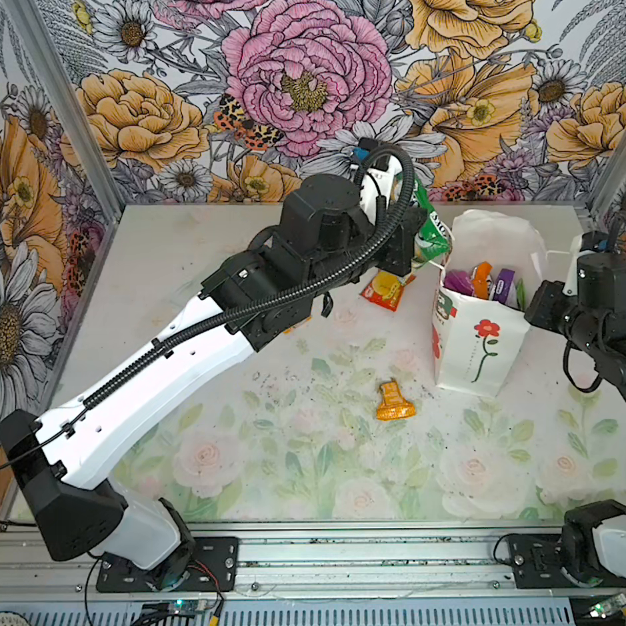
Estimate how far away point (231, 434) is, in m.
0.876
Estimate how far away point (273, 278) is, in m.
0.485
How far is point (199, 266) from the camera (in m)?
1.111
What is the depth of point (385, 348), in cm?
99.5
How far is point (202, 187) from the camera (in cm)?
122.8
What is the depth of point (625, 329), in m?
0.560
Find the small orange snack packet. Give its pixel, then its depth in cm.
(393, 407), 89.9 cm
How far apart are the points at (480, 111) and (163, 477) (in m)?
0.926
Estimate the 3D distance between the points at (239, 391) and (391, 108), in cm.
64.5
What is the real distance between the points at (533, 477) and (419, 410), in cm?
21.1
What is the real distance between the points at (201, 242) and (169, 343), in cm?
75.1
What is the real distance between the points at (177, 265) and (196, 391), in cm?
69.5
